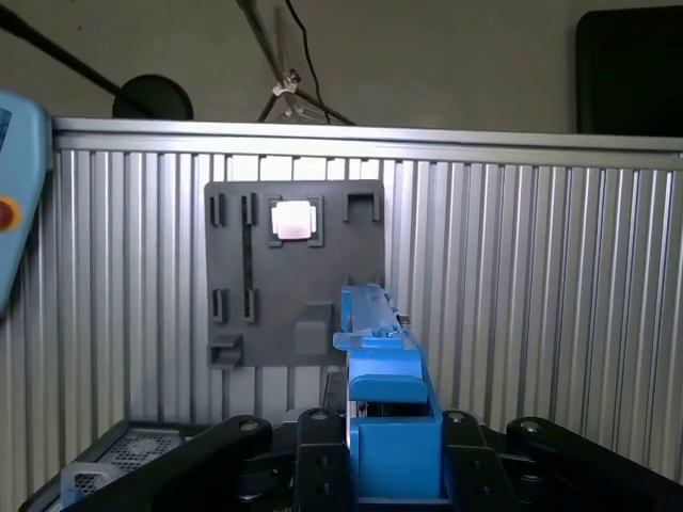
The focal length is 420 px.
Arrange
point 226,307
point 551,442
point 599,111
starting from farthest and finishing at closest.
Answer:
point 599,111, point 226,307, point 551,442

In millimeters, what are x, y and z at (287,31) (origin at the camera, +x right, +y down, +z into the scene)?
(-161, -699, 1272)

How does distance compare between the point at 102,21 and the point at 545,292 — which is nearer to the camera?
the point at 545,292

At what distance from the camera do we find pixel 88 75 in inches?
37.43

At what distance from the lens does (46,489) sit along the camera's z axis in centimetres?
36.1

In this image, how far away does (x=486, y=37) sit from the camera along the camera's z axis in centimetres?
128.2

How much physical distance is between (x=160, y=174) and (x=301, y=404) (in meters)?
0.318

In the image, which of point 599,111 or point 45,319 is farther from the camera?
point 599,111

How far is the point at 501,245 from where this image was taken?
494mm

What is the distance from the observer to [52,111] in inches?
51.01

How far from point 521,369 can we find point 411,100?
1003mm

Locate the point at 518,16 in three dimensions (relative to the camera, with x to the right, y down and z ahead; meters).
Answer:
(0.543, -0.752, 1.280)

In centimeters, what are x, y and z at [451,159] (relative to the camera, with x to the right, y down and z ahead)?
(12.9, -11.9, 48.8)

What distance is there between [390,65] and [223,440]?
135.6 cm

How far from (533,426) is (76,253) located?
530 mm

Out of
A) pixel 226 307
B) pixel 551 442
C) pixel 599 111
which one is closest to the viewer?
pixel 551 442

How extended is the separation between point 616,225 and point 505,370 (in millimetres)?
217

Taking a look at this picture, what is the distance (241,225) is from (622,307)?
0.456 metres

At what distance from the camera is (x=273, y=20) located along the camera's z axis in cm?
126.9

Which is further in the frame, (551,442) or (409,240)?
(409,240)

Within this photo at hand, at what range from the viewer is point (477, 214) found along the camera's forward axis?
1.616 ft

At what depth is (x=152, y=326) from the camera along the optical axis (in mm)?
498

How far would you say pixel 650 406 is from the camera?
1.657 ft
